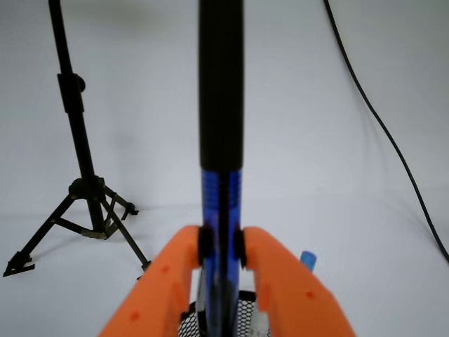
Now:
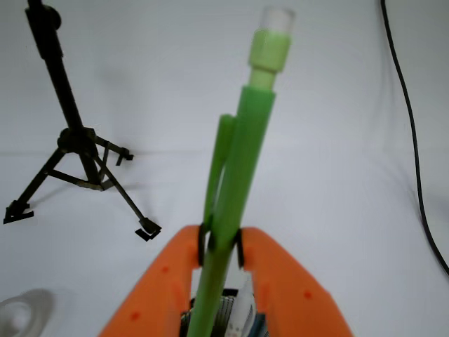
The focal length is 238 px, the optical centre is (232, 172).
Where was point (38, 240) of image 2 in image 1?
[36, 291]
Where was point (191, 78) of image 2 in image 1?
[191, 135]
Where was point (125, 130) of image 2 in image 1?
[132, 185]
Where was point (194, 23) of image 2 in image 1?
[193, 91]
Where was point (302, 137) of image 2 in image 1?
[299, 182]
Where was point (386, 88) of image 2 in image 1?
[366, 132]
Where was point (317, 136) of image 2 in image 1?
[313, 180]
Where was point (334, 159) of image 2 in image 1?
[335, 201]
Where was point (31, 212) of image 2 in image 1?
[33, 265]
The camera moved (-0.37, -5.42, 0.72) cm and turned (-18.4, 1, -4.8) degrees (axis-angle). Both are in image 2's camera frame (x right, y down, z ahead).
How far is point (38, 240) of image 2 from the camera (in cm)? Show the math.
In image 1: (36, 291)
Lens distortion: small
Without the rotation = (36, 291) rotated by (18.4, -1, 4.8) degrees = (41, 192)
Parallax in y = 192 - 240 = -48 px
Pixels from centre = 192 - 172 = 20 px
Depth = (focal length × move down - pixels from centre × move ahead) / parallax = (238 × (-5.42) - 20 × 0.72) / (-48) = (-1289.96 - 14.4) / (-48) = -1304.36 / (-48) = 27.2 cm
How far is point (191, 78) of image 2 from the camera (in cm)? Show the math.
In image 1: (191, 135)
Lens distortion: small
Without the rotation = (191, 135) rotated by (18.4, -1, 4.8) degrees = (189, 45)
Parallax in y = 45 - 78 = -33 px
Pixels from centre = 45 - 172 = -127 px
Depth = (focal length × move down - pixels from centre × move ahead) / parallax = (238 × (-5.42) - (-127) × 0.72) / (-33) = (-1289.96 - (-91.44)) / (-33) = -1198.52 / (-33) = 36.3 cm
